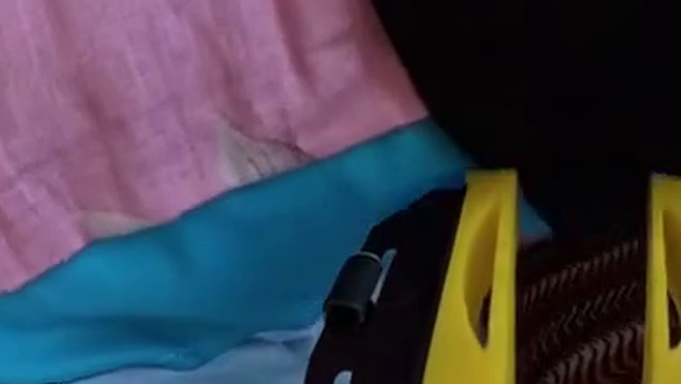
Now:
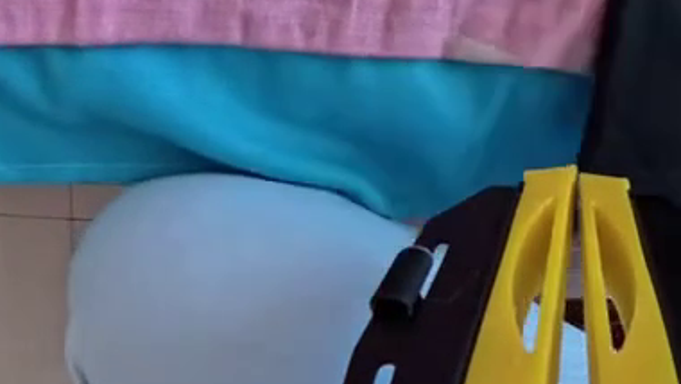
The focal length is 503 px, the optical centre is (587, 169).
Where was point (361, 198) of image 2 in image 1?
[153, 362]
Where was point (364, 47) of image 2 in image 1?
[14, 275]
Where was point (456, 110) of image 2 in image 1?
[148, 279]
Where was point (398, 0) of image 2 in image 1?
[1, 217]
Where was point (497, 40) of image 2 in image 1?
[112, 203]
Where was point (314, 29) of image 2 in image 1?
out of view
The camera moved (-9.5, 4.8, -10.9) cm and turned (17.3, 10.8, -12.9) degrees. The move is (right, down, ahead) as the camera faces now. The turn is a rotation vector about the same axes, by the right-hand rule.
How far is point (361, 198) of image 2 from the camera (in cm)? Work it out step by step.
Same point in image 1: (153, 362)
Lens distortion: too large to triangulate
Estimated depth ≈ 18.5 cm
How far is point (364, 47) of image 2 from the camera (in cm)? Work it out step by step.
Same point in image 1: (14, 275)
Lens distortion: too large to triangulate
Estimated depth ≈ 14.9 cm
